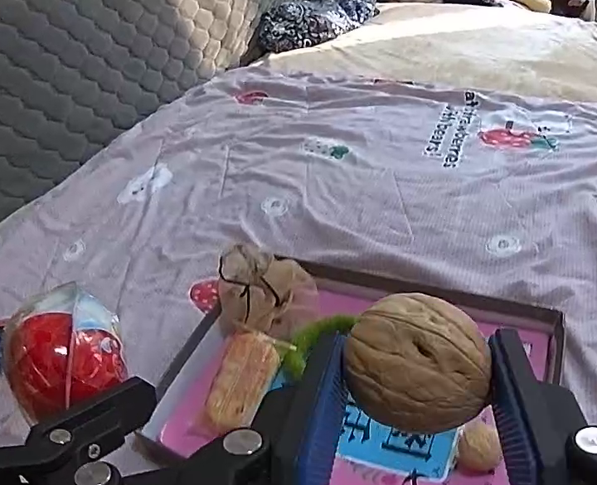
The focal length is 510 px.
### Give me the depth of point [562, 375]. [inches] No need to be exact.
The camera is 13 inches from point [562, 375].

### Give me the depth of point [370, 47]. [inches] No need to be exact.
The camera is 45 inches from point [370, 47].

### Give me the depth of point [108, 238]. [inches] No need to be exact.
The camera is 24 inches from point [108, 238].

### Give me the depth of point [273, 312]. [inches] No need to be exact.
The camera is 18 inches from point [273, 312].

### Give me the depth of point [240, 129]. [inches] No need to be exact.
The camera is 31 inches from point [240, 129].

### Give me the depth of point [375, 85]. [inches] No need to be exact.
The camera is 34 inches from point [375, 85].

